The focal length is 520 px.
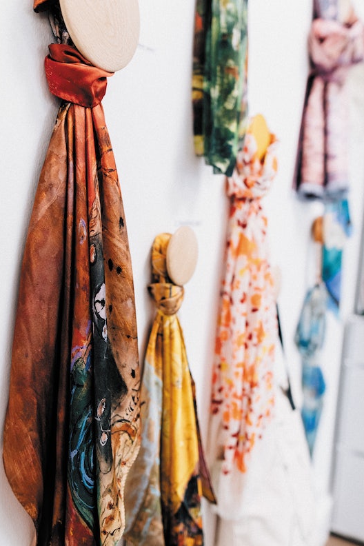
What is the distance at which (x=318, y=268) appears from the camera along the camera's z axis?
5.69 ft

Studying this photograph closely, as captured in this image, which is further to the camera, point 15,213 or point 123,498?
point 123,498

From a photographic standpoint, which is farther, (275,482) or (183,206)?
(275,482)

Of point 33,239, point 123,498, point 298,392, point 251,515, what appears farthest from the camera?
point 298,392

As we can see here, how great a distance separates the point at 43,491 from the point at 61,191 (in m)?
0.39

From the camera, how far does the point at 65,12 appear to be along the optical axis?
567mm

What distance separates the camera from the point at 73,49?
61 centimetres

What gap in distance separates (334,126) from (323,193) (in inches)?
7.6

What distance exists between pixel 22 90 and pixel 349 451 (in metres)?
1.98

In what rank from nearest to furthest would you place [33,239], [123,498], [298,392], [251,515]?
[33,239] → [123,498] → [251,515] → [298,392]

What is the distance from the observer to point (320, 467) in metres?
2.05

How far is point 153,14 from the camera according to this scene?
31.8 inches

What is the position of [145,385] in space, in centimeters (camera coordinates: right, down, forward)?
(-6, 20, 90)

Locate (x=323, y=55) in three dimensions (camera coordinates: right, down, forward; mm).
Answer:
(382, -586, 1384)

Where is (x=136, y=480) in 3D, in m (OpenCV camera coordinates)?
(-0.08, 0.36, 0.90)

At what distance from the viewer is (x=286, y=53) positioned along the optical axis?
1291 mm

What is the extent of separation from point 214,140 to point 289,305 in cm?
80

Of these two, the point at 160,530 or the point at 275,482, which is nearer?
the point at 160,530

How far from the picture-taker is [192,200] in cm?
100

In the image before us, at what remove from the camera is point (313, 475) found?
1958mm

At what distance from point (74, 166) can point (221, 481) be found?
0.82 m

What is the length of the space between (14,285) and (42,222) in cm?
9

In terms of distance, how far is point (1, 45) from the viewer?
1.88ft
